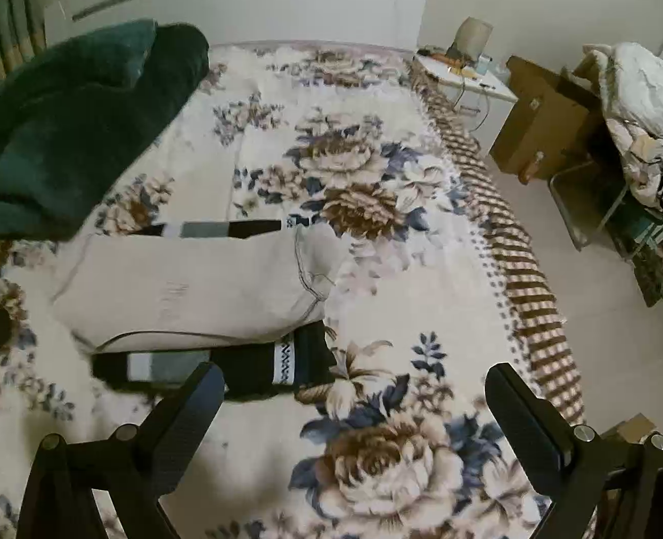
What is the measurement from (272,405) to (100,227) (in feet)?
1.418

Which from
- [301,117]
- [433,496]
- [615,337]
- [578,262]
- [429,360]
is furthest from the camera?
[578,262]

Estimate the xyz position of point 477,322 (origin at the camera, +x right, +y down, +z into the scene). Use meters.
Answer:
(0.214, 0.078, 0.423)

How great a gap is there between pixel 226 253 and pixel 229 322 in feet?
0.279

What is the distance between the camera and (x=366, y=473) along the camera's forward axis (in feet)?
1.018

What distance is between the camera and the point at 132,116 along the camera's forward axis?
1.713 feet

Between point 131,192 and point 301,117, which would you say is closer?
point 131,192

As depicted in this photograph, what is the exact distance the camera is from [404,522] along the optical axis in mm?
276

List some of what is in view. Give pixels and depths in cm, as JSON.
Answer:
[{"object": "lamp", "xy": [474, 37], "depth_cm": 101.9}, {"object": "cardboard box", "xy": [540, 117], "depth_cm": 106.4}, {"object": "striped brown fringe", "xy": [524, 255], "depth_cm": 51.9}]

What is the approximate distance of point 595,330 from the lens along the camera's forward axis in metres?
0.979

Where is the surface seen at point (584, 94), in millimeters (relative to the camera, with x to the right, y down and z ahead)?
(1406, -1012, 1133)

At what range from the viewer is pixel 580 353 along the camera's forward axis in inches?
36.25

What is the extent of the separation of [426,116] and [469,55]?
0.779m

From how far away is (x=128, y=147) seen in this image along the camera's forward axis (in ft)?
1.690

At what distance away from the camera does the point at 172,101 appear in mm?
632

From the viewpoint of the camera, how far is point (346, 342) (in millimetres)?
397

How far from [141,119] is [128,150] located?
0.292 feet

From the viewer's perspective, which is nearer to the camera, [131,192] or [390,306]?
[390,306]
